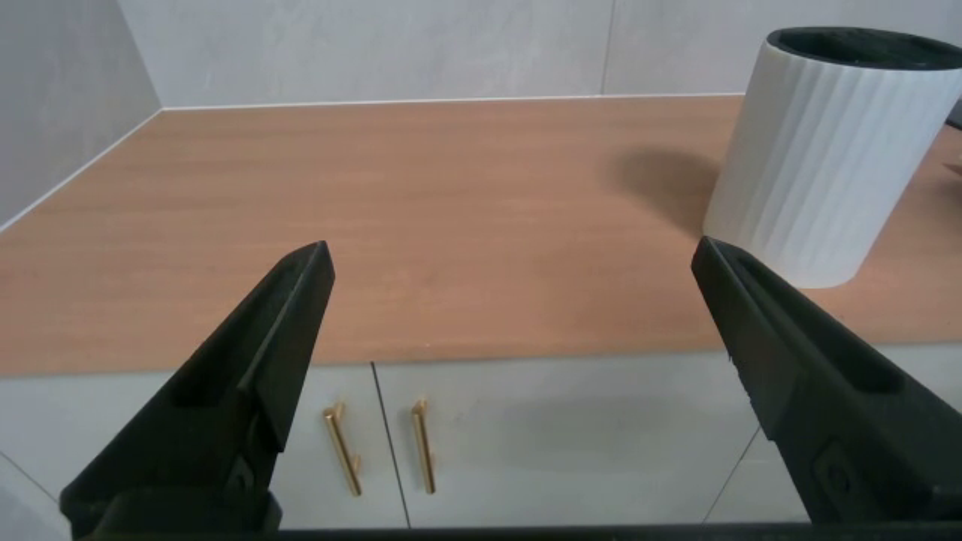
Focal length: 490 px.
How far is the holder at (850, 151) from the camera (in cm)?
38.9
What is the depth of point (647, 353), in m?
0.424
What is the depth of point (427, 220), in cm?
54.8
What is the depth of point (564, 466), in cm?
55.6
